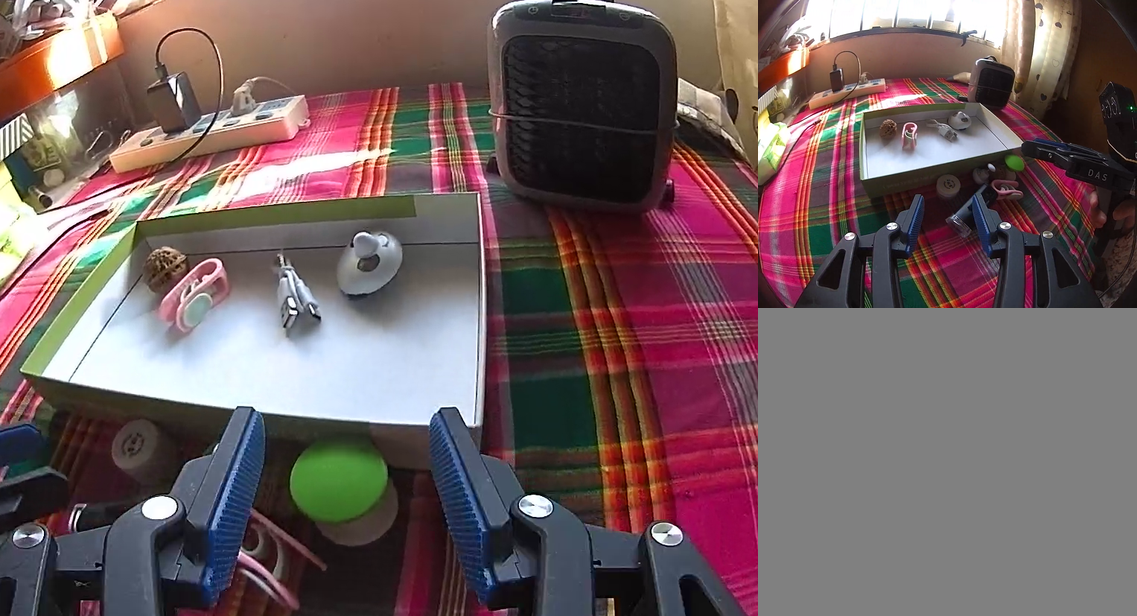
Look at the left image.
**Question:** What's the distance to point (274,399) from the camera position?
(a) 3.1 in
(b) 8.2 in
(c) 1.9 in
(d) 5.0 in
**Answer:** b

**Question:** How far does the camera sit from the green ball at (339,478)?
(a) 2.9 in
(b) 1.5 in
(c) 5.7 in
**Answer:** c

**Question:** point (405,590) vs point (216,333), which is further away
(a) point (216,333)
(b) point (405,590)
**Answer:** a

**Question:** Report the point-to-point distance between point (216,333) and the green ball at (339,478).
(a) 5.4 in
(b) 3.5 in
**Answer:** a

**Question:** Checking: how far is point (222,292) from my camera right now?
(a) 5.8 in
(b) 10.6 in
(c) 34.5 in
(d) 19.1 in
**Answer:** b

